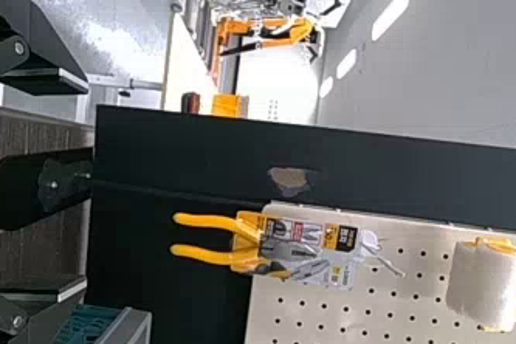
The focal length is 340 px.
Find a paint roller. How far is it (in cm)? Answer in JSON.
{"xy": [485, 285], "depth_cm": 32.4}
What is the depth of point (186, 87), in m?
1.272
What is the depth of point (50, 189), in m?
0.420
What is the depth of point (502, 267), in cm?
31.4
